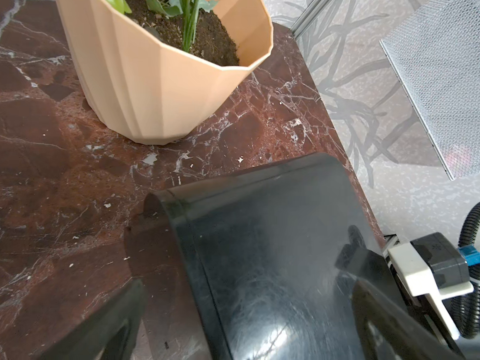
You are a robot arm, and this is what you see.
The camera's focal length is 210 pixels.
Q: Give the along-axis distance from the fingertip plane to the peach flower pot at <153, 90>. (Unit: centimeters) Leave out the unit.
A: 12.8
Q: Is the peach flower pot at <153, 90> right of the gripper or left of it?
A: left
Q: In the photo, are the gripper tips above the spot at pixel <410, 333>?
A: yes
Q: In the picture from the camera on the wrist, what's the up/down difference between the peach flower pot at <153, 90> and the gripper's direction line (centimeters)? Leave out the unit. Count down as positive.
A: -6.6
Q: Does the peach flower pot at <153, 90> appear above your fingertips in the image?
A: yes
